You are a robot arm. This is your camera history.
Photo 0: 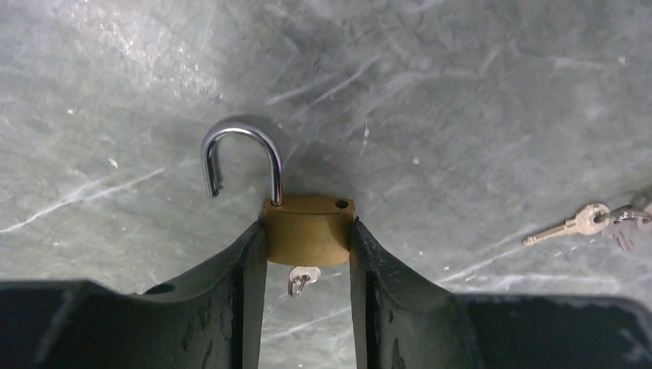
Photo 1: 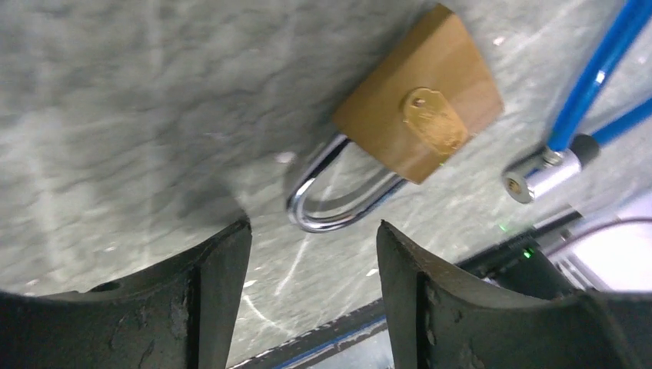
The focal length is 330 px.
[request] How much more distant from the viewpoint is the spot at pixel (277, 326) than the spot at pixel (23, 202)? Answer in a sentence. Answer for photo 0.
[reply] With the spot at pixel (23, 202) set to zero depth, the spot at pixel (277, 326) sits at 7.0 cm.
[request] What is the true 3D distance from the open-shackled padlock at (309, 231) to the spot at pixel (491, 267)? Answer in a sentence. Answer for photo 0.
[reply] As the crow flies, the open-shackled padlock at (309, 231) to the spot at pixel (491, 267) is 12.1 cm.
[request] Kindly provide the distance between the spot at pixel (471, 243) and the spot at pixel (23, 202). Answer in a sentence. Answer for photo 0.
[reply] The straight-line distance between the spot at pixel (471, 243) and the spot at pixel (23, 202) is 20.5 cm.
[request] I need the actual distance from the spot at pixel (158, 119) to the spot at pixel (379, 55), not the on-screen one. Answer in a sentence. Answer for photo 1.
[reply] Measured in 3D, the distance from the spot at pixel (158, 119) to the spot at pixel (379, 55) is 7.4 cm.
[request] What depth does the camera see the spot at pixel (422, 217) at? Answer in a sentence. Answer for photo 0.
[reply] The spot at pixel (422, 217) appears at a camera distance of 16.0 cm.
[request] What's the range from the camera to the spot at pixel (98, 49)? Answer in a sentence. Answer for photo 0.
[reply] The estimated depth of the spot at pixel (98, 49) from the camera is 10.2 cm.
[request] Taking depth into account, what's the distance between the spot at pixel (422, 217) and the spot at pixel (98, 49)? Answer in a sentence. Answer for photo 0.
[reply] A straight line from the spot at pixel (422, 217) to the spot at pixel (98, 49) would be 14.3 cm long.
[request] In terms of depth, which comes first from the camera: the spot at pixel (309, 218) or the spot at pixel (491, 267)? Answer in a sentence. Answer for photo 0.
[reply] Checking the spot at pixel (309, 218) against the spot at pixel (491, 267), the one with less depth is the spot at pixel (309, 218).
